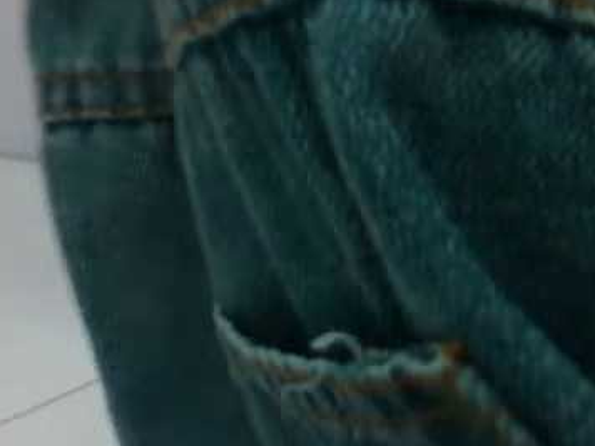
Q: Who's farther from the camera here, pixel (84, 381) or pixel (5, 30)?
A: Pixel (5, 30)
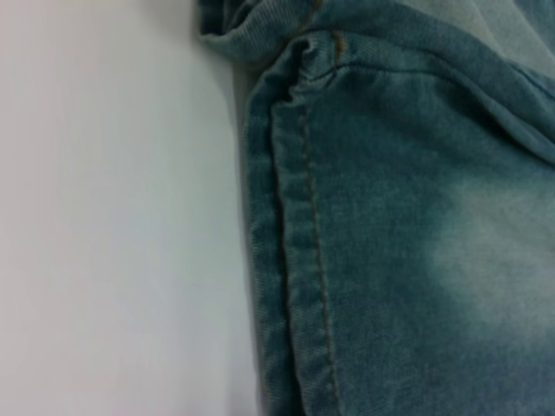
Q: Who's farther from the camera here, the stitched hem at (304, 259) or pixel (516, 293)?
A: Pixel (516, 293)
